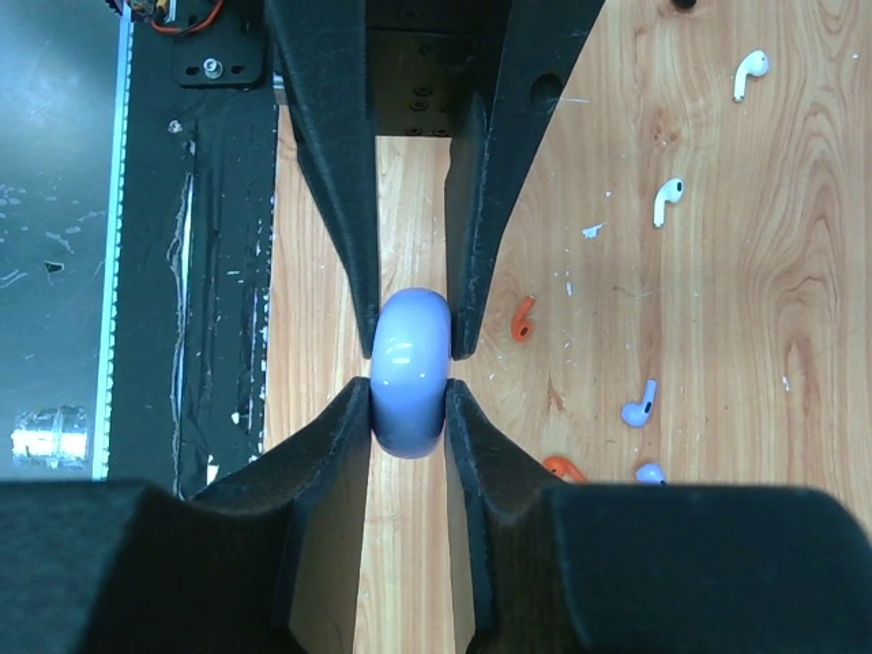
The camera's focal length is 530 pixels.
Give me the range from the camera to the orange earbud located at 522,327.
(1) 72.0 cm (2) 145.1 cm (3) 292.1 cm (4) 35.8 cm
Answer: (4)
